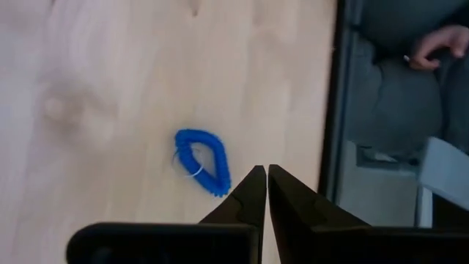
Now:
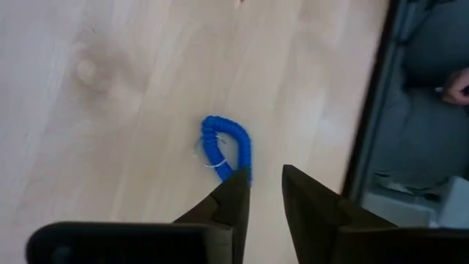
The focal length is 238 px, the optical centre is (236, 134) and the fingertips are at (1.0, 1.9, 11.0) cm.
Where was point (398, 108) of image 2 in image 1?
[370, 82]
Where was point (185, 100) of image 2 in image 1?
[155, 119]
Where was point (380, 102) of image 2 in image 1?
[344, 85]
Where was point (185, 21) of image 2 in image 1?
[142, 44]
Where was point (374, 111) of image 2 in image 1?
[339, 95]
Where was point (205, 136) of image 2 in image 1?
[180, 149]
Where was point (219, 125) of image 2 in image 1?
[191, 137]
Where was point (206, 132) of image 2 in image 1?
[180, 145]
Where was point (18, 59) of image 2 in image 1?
out of view
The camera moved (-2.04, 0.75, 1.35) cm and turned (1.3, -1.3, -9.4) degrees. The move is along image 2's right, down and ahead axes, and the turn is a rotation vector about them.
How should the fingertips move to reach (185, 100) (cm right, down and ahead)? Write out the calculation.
In image 1: (155, 119)
Lens distortion: small
With the camera's turn undone = (155, 119) rotated by (-1.3, 1.3, 9.4) degrees = (164, 112)
Parallax in x = 164 - 185 = -21 px
Pixels from centre = 164 - 236 = -72 px
Depth = (focal length * move right - pixels from centre * move ahead) / parallax = (238 * (-2.04) - (-72) * 1.35) / (-21) = (-485.52 - (-97.2)) / (-21) = -388.32 / (-21) = 18.5 cm
Right of the camera = (x - centre x) * depth / focal length = (185 - 236) * 18.5 / 238 = -4.0 cm
Down from the camera = (y - centre y) * depth / focal length = (100 - 134) * 18.5 / 238 = -2.6 cm
Offset = (right, down, depth) - fingertips = (-4.0, -2.6, 18.5) - (1.0, 1.9, 11.0) = (-5.0, -4.5, 7.5) cm
Is that point where the fingertips would close? no
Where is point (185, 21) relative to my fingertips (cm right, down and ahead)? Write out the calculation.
In image 1: (142, 44)
Lens distortion: small
With the camera's turn undone = (142, 44) rotated by (-1.3, 1.3, 9.4) degrees = (164, 37)
Parallax in x = 164 - 185 = -21 px
Pixels from centre = 164 - 236 = -72 px
Depth = (focal length * move right - pixels from centre * move ahead) / parallax = (238 * (-2.04) - (-72) * 1.35) / (-21) = (-485.52 - (-97.2)) / (-21) = -388.32 / (-21) = 18.5 cm
Right of the camera = (x - centre x) * depth / focal length = (185 - 236) * 18.5 / 238 = -4.0 cm
Down from the camera = (y - centre y) * depth / focal length = (21 - 134) * 18.5 / 238 = -8.8 cm
Offset = (right, down, depth) - fingertips = (-4.0, -8.8, 18.5) - (1.0, 1.9, 11.0) = (-5.0, -10.7, 7.5) cm
Is that point where the fingertips would close? no
